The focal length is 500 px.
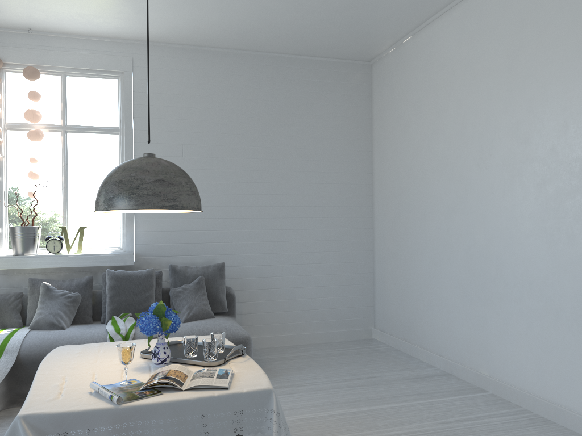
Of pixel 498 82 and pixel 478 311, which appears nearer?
pixel 498 82

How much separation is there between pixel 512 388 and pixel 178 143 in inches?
171

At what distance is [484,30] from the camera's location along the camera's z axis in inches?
178

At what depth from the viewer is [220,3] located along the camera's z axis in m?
4.90

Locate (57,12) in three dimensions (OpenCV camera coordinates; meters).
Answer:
(-2.35, -2.16, 5.06)

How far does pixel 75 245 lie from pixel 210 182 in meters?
1.70

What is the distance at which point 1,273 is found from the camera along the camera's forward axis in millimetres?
5453

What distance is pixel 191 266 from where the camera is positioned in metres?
5.69

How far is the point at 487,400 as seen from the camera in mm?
4271

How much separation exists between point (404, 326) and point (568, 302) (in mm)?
2466

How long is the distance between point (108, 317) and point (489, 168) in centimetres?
394

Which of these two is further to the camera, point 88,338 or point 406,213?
point 406,213

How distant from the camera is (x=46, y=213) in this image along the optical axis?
18.5 feet

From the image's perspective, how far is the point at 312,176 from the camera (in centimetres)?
649

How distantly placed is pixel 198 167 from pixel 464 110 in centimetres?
307

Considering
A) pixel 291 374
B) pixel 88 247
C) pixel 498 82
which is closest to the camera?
pixel 498 82

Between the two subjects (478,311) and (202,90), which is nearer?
(478,311)

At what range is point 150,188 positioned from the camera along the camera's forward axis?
260 cm

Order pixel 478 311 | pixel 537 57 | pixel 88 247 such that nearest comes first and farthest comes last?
pixel 537 57, pixel 478 311, pixel 88 247

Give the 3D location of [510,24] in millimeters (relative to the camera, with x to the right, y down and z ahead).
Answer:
(1838, -1696, 4216)

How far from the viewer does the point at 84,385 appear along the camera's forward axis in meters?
2.53

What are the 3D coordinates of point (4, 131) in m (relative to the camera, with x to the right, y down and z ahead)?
(-3.13, -1.04, 5.50)

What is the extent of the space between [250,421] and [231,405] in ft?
0.44
